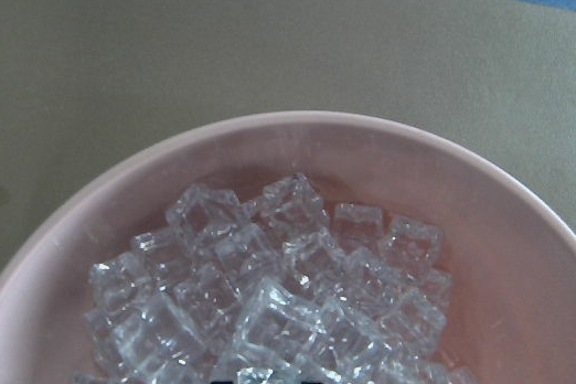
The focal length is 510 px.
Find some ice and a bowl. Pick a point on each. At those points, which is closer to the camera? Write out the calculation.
Ice: pixel (411, 247), depth ~ 19.8 cm
Bowl: pixel (508, 254), depth ~ 17.0 cm
Depths: 17.0 < 19.8
Closer: bowl
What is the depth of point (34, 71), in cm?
23.7
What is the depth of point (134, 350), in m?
0.184
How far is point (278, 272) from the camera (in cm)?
19.2
